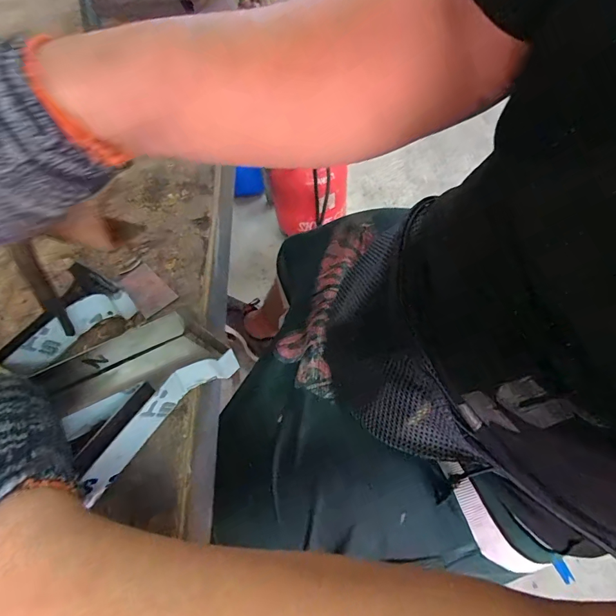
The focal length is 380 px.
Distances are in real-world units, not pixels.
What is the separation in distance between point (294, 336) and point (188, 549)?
32.9cm

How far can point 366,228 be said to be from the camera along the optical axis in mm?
518

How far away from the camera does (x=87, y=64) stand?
143 millimetres

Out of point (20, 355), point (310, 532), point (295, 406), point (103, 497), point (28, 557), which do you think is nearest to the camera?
point (28, 557)

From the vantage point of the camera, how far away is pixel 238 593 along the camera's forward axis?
5.07 inches

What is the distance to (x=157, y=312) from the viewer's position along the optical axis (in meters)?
0.265

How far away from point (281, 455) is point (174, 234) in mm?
216

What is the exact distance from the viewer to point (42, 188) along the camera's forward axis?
0.492 feet

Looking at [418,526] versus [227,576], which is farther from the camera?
[418,526]

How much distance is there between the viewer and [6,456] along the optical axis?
0.141 m

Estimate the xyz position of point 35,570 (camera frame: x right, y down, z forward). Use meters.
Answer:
(-0.086, 0.083, 0.121)

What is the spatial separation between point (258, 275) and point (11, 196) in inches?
45.51

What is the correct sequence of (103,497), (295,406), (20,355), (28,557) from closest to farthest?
(28,557) → (103,497) → (20,355) → (295,406)

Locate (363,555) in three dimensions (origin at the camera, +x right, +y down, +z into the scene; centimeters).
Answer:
(4.4, 19.9, 30.9)

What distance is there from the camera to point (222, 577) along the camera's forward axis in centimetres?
13.2

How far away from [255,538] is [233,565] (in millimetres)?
192

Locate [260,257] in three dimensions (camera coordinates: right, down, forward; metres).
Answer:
(-0.160, -0.171, 1.299)

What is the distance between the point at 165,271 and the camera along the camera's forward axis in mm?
286

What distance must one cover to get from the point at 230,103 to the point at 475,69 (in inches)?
5.75

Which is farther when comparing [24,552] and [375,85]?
[375,85]

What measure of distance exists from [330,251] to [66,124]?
0.400 metres

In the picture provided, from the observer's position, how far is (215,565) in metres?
0.136

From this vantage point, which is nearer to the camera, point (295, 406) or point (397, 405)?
point (397, 405)
